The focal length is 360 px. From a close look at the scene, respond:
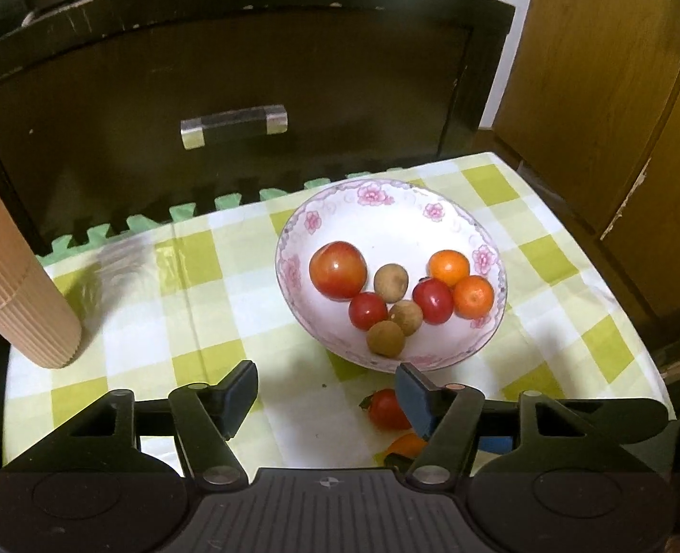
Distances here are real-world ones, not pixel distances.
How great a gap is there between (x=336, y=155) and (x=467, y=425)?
0.313m

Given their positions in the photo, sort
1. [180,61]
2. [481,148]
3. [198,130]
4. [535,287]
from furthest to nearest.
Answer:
[481,148] → [535,287] → [198,130] → [180,61]

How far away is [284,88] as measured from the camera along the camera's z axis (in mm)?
272

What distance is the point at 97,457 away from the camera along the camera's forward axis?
0.055 metres

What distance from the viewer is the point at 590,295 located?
0.306m

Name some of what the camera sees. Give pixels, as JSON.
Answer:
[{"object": "ribbed tan roll", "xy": [1, 270]}]

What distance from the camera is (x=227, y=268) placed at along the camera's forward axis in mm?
288

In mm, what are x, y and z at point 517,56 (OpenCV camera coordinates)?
(463, -569, 707)

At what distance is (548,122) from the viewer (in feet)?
2.281

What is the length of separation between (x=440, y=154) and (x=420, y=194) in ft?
0.349

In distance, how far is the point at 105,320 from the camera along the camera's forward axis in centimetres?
24.4

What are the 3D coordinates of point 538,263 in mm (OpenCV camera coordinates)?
(204, -14, 324)

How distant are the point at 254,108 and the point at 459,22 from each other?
210 millimetres

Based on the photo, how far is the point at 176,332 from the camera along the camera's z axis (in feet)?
0.815

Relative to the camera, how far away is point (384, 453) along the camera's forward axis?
0.215m

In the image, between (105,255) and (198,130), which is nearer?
(198,130)

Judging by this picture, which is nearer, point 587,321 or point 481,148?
point 587,321

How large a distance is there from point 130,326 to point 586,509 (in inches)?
11.51
